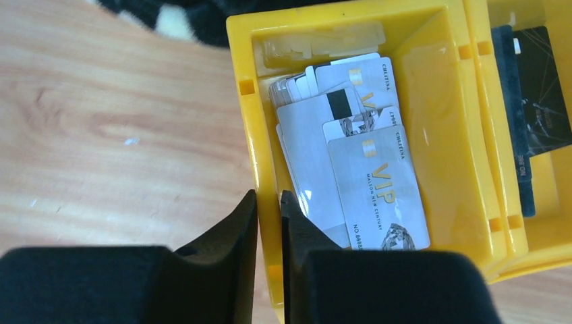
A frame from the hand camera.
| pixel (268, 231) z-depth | 13 cm |
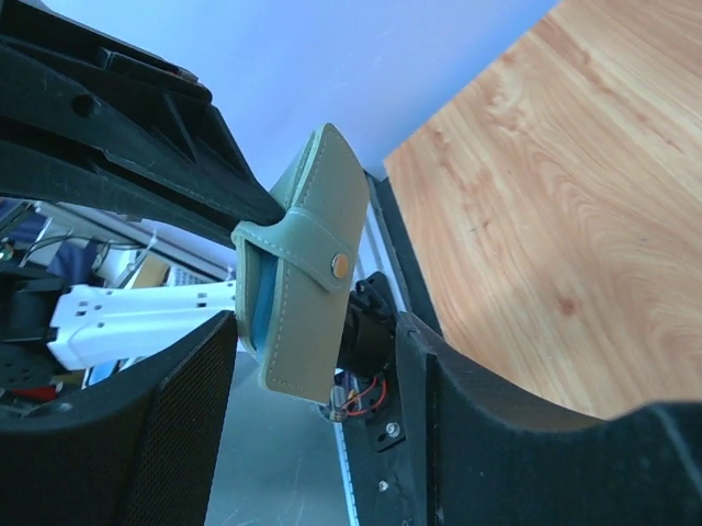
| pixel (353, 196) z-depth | 19 cm |
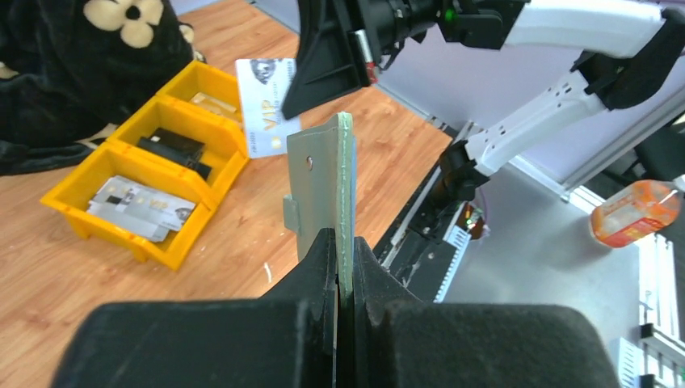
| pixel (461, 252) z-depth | 66 cm |
